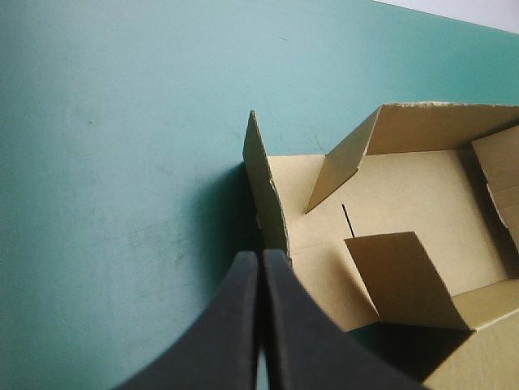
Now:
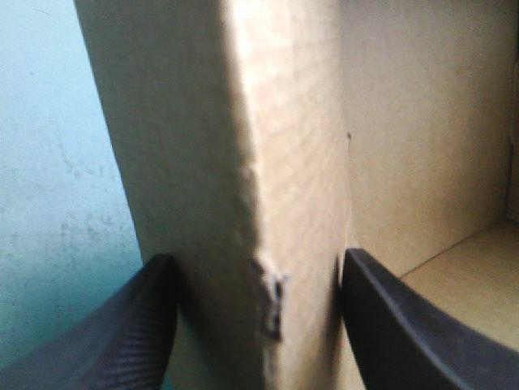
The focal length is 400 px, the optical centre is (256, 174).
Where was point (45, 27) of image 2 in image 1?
[289, 49]
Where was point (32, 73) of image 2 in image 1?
[290, 84]
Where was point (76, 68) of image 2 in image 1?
[313, 79]
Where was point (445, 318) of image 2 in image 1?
on the gripper
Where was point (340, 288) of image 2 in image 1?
on the gripper
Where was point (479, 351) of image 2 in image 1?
on the gripper
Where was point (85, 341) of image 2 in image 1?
on the gripper
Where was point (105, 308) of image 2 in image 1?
on the gripper
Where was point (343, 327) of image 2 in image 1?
on the gripper
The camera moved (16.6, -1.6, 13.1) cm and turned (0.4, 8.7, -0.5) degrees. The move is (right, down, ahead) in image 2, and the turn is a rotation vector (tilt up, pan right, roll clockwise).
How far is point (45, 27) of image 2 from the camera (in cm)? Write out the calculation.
Same point in image 1: (289, 49)
Lens distortion: small
Without the rotation = (289, 49) rotated by (-0.4, -8.7, 0.5) degrees = (229, 52)
Disparity in x = 229 - 45 = 184 px
Pixels from centre = 229 - 256 = -27 px
Depth = (focal length * move right - pixels from centre * move ahead) / disparity = (400 * 16.6 - (-27) * 13.1) / 184 = (6640 - (-353.7)) / 184 = 6993.7 / 184 = 38.0 cm
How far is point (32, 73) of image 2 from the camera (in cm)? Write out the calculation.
Same point in image 1: (290, 84)
Lens distortion: small
Without the rotation = (290, 84) rotated by (-0.4, -8.7, 0.5) degrees = (230, 87)
Disparity in x = 230 - 32 = 198 px
Pixels from centre = 230 - 256 = -26 px
Depth = (focal length * move right - pixels from centre * move ahead) / disparity = (400 * 16.6 - (-26) * 13.1) / 198 = (6640 - (-340.6)) / 198 = 6980.6 / 198 = 35.3 cm
